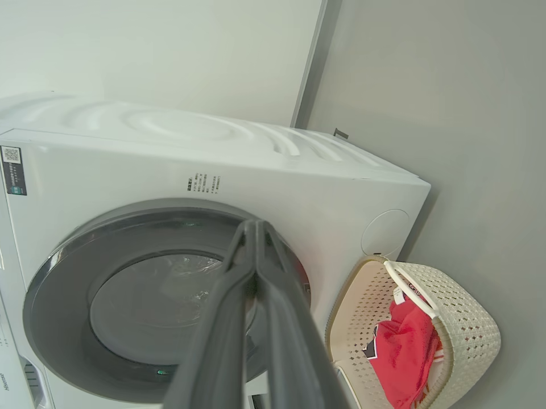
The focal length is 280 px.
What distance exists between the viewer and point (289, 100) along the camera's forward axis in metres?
0.97

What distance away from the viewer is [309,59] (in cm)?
93.6

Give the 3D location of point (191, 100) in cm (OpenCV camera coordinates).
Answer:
(-26.2, -33.5, 90.3)

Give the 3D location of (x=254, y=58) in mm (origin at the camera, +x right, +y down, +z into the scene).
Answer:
(-60, -453, 898)

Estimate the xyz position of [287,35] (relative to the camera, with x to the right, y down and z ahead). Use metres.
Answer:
(0.041, -0.515, 0.895)

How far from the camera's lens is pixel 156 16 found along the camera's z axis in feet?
2.61

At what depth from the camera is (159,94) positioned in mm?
872

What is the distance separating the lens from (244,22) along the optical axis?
85.4 cm

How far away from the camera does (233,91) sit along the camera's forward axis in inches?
36.29

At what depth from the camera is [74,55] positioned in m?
0.78

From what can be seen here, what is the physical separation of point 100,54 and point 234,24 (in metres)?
0.40

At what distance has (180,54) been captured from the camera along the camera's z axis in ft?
2.78

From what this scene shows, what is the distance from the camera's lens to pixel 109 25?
0.78 metres
